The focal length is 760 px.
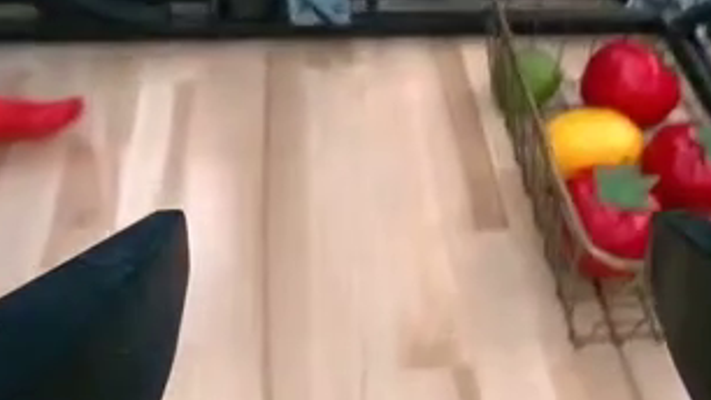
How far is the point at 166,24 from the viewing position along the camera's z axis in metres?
0.612

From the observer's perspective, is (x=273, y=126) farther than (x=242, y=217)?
Yes

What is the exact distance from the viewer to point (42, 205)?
1.685 ft

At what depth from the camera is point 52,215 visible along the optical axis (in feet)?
1.668

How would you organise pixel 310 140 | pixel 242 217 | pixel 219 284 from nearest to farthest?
pixel 219 284 → pixel 242 217 → pixel 310 140

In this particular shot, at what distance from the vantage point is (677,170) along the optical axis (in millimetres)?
478

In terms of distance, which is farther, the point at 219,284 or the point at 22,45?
the point at 22,45

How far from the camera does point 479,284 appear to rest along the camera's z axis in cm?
48.7

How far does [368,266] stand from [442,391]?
9.3cm

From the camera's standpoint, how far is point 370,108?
0.585 meters

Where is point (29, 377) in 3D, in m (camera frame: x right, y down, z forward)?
(-0.028, 0.015, 0.067)

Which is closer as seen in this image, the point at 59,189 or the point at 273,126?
the point at 59,189

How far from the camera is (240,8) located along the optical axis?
2.006 ft

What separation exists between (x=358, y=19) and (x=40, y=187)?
0.281m

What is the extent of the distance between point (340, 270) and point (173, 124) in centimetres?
17.8

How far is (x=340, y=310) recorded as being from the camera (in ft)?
1.550

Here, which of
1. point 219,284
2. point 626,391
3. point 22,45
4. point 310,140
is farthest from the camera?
point 22,45

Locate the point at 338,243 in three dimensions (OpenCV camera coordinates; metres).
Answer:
(-0.011, 0.027, 0.504)

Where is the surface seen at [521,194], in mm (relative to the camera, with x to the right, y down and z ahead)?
(117, -5, 536)

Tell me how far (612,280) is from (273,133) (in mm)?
257

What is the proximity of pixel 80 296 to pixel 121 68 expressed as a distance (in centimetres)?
55.7

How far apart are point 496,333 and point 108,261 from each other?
401 millimetres

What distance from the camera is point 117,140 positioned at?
55.3 cm
